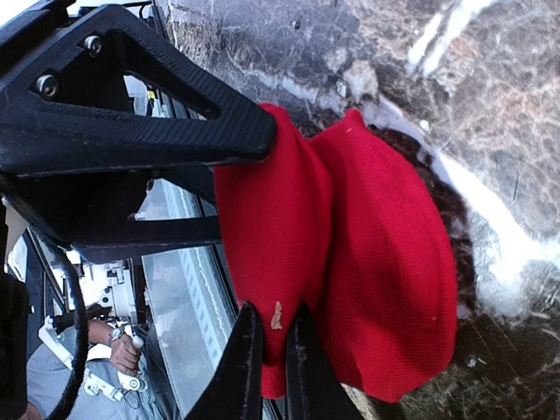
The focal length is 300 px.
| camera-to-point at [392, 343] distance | 6.8 cm |
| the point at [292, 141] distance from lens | 7.9 cm |
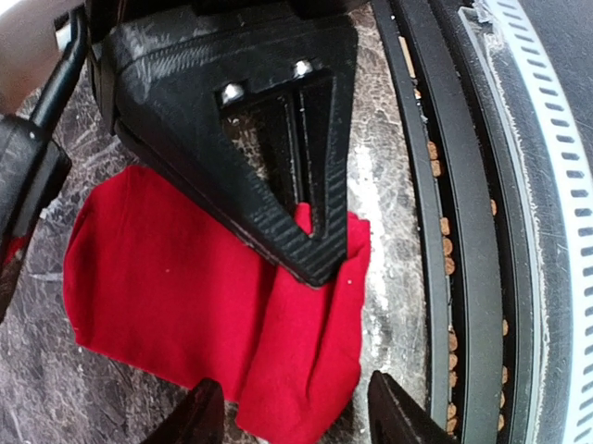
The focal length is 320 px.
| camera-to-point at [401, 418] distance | 6.1 cm |
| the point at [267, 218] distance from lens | 8.2 cm |
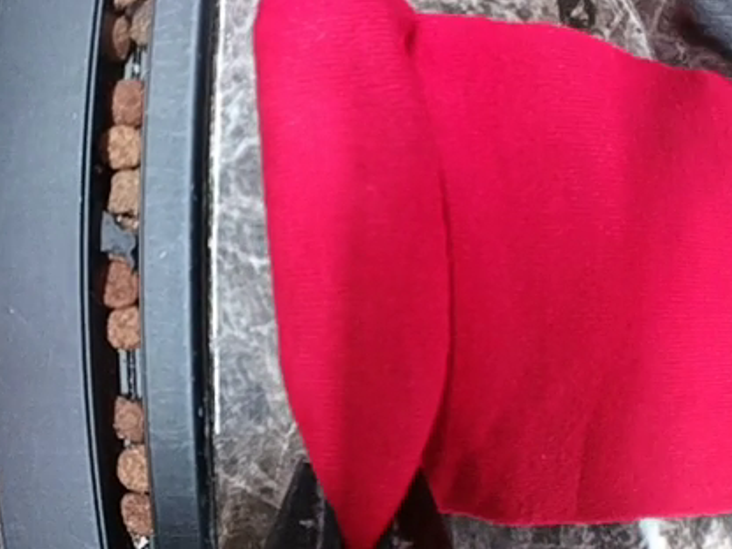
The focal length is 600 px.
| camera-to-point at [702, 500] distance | 9.3 cm |
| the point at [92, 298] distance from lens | 8.9 cm |
